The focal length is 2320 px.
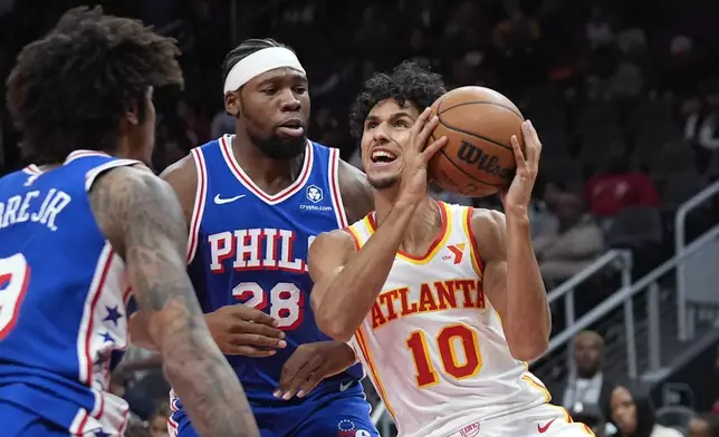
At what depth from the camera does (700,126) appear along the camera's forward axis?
79.8 feet

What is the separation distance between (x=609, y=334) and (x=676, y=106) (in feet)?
21.2

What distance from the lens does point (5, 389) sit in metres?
5.53

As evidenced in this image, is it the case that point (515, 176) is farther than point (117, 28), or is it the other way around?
point (515, 176)

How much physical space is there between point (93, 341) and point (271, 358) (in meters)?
3.14

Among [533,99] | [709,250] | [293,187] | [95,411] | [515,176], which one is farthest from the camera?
[533,99]

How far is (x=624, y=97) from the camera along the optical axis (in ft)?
83.9

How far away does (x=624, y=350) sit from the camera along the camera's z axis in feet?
62.3

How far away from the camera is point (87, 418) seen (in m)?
5.51

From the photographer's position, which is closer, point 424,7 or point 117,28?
point 117,28

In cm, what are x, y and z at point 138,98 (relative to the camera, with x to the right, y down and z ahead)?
(-56, -31, 590)

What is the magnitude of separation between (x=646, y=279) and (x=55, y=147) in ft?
41.2

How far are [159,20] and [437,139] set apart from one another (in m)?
21.2

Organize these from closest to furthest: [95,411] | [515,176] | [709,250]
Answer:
[95,411]
[515,176]
[709,250]

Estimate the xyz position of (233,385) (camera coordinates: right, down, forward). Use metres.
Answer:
(-0.29, 0.39, 5.38)

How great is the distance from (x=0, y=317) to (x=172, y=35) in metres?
22.7

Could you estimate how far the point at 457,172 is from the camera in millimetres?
7470

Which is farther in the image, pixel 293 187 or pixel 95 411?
pixel 293 187

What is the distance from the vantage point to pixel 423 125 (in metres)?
7.57

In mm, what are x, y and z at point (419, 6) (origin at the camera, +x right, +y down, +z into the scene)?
(771, -2746, 29934)

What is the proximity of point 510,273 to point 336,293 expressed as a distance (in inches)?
22.5

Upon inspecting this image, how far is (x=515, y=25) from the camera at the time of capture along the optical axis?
27.6 m

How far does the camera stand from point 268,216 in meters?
8.80
